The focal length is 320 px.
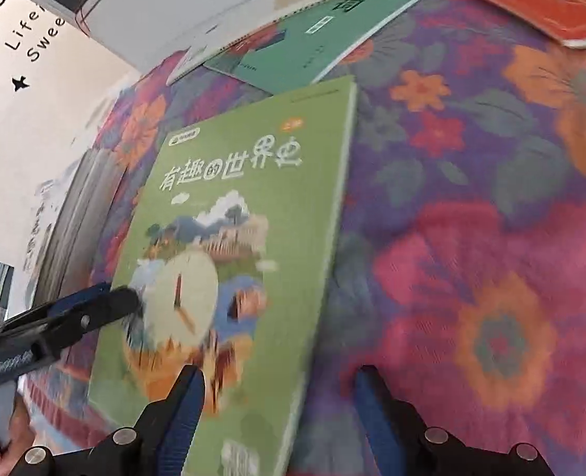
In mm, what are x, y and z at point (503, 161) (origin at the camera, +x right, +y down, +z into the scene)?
(83, -34, 107)

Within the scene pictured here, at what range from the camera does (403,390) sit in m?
0.095

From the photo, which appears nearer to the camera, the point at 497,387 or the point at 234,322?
the point at 497,387

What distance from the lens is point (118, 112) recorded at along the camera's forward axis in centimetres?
39.1

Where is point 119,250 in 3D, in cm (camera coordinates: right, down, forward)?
(-13.4, 0.6, 22.5)

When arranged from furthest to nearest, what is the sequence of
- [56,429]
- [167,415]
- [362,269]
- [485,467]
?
[56,429] → [362,269] → [167,415] → [485,467]

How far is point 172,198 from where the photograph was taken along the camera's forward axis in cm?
20.4

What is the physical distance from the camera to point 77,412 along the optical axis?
18.5 cm

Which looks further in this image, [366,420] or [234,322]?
[234,322]

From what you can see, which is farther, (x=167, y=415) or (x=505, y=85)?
(x=505, y=85)

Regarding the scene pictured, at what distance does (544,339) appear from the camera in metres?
0.077

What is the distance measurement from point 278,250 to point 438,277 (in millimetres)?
68

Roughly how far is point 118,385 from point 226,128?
0.588 ft

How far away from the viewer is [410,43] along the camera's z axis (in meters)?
0.156

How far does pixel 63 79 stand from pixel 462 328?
190.3 cm

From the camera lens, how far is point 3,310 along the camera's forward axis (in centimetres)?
111.4

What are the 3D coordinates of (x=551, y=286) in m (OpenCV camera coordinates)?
(0.086, 0.012, 0.082)

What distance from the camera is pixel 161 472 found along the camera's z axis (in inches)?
2.31

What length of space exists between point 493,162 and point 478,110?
30 millimetres

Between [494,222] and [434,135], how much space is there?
4.8 centimetres

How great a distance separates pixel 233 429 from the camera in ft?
0.379

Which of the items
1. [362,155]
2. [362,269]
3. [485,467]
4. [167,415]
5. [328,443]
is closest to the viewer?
[485,467]

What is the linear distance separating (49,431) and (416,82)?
0.398 meters
